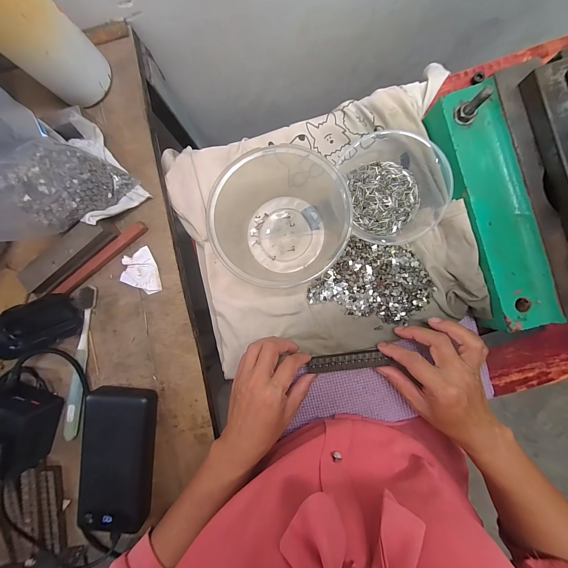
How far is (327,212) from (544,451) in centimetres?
140.2

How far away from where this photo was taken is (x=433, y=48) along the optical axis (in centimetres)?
43.9

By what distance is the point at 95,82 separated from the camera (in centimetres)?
29.2

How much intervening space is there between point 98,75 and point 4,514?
20.65 inches

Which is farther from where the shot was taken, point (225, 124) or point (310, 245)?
point (225, 124)

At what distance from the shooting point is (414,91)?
31.7 centimetres

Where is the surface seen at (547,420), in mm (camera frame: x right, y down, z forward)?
(1034, 537, 1025)

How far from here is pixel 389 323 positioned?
317mm

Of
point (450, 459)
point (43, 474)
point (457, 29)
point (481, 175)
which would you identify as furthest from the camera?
point (457, 29)

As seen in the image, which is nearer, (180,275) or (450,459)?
(180,275)

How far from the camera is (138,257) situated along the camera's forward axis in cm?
30.7

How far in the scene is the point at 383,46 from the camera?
16.62 inches

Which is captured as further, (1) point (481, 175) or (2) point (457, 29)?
(2) point (457, 29)

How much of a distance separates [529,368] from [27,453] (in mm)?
591

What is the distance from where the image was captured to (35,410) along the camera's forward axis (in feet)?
0.938

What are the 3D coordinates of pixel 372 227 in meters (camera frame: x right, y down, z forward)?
(0.106, -0.068, 0.313)

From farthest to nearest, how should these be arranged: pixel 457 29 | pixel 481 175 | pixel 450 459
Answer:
pixel 457 29 > pixel 450 459 > pixel 481 175

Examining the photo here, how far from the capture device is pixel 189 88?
425 millimetres

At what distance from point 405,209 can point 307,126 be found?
0.163m

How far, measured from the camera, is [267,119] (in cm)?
53.8

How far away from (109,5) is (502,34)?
602 millimetres

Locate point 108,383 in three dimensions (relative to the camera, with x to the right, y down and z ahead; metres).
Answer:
(-0.211, 0.119, 0.314)

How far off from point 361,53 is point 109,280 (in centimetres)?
52.0
